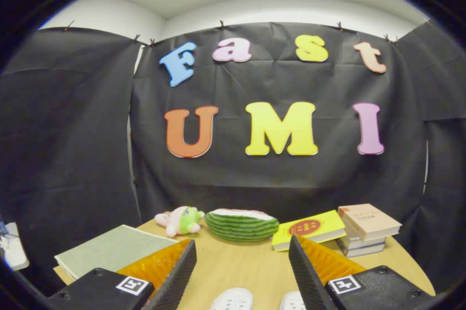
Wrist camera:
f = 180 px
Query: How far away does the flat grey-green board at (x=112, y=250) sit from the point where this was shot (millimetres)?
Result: 344 mm
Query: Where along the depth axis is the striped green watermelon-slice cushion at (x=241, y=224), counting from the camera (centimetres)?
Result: 62.1 cm
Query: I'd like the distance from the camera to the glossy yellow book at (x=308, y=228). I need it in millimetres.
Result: 615 mm
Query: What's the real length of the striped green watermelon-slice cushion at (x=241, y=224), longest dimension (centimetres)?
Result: 28.1 cm
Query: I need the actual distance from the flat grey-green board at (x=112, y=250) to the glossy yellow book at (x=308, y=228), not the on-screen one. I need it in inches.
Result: 26.3 in
